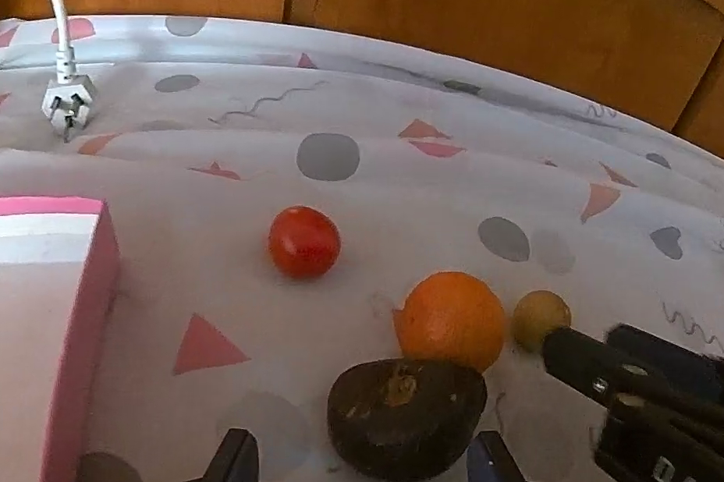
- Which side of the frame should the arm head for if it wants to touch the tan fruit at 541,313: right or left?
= right
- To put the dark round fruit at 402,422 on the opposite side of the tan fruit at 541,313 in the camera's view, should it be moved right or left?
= right
